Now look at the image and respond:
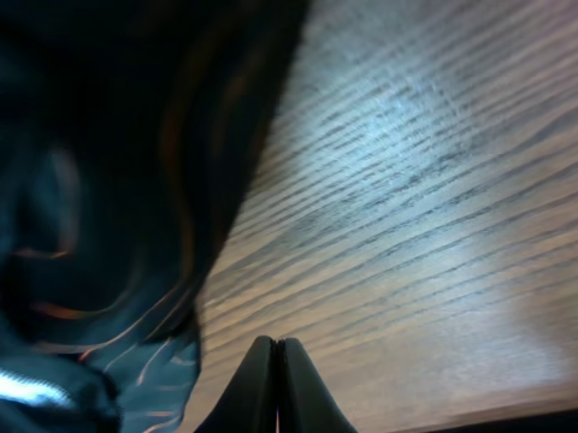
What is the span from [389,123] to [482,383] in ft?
0.523

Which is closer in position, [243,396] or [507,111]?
[243,396]

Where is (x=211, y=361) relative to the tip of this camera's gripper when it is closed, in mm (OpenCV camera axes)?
(-33, 34, 89)

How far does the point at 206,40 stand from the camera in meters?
0.076

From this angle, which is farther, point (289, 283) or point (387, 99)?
point (289, 283)

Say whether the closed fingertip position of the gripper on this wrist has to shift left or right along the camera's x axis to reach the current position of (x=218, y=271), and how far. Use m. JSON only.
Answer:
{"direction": "left", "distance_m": 0.021}

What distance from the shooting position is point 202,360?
18.2cm

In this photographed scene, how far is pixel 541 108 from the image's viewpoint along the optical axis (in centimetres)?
9.0

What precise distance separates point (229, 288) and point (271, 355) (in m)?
0.063

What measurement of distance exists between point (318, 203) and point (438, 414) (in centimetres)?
17.6

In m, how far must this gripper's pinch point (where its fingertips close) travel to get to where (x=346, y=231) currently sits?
0.044

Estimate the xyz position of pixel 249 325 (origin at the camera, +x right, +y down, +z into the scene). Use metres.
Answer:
(-0.016, 0.045, 0.160)

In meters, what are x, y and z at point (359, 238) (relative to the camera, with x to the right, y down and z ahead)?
(0.022, 0.007, 0.122)

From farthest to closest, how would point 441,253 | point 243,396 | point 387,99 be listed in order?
point 441,253 → point 387,99 → point 243,396

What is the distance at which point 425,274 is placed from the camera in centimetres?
13.4

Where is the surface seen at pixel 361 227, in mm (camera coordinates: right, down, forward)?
(22, 3, 119)

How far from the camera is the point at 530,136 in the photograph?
0.095m

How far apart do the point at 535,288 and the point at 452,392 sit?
9.1 centimetres

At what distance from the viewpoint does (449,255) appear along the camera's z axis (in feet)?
0.415

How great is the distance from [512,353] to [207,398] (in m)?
0.154

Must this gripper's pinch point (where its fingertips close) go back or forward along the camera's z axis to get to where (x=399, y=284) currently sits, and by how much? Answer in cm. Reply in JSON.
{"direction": "forward", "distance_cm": 4.3}

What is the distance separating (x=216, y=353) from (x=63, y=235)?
109 mm

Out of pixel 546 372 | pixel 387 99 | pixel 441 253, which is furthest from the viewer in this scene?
pixel 546 372

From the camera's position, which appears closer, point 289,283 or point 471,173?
point 471,173

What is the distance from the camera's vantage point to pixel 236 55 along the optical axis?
0.079m

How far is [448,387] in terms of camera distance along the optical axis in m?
0.197

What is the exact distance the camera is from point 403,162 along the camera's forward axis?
101mm
